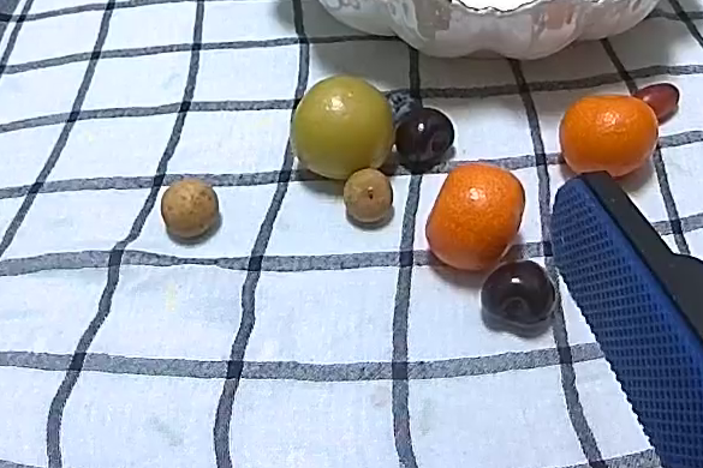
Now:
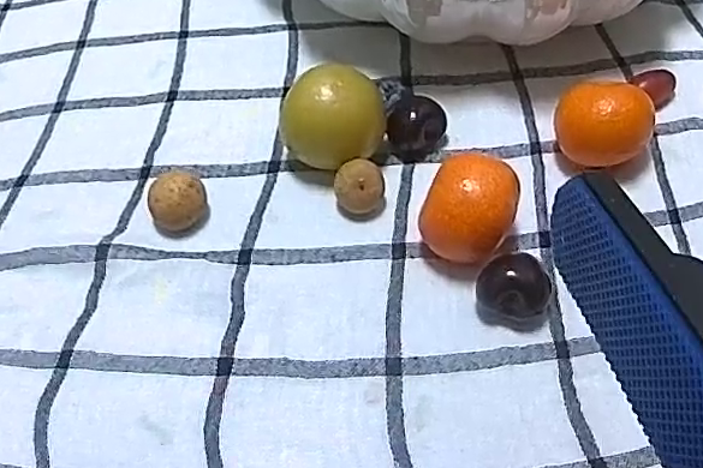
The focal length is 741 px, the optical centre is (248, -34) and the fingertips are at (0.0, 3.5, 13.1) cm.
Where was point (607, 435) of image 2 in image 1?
[608, 437]
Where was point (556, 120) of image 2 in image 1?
[562, 132]
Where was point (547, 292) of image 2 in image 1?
[551, 299]
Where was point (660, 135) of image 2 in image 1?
[663, 147]
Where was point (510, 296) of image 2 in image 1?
[514, 303]
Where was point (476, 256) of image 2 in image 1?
[482, 264]
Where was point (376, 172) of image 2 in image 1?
[385, 181]
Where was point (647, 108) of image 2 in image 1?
[650, 120]
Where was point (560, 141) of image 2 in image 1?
[565, 152]
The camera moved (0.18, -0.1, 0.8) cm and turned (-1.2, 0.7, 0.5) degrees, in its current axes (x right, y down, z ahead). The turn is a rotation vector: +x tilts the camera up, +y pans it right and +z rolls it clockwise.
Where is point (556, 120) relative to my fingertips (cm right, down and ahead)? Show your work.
In image 1: (562, 132)
Lens distortion: too large to triangulate
Estimated depth ≈ 30.1 cm
Right of the camera ≈ 13.6 cm
Down from the camera ≈ 6.8 cm
Offset = (right, down, depth) − fingertips = (13.6, 6.8, 30.1) − (0.0, 3.5, 13.1) = (13.6, 3.3, 17.0) cm
If I closed now, would that point be between the fingertips? no
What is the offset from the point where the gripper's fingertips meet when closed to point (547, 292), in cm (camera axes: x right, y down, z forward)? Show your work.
In image 1: (551, 299)
Lens distortion: too large to triangulate
Estimated depth ≈ 23.6 cm
Right of the camera ≈ 10.9 cm
Down from the camera ≈ 11.9 cm
Offset = (right, down, depth) − fingertips = (10.9, 11.9, 23.6) − (0.0, 3.5, 13.1) = (10.9, 8.4, 10.5) cm
If I closed now, would that point be between the fingertips? no
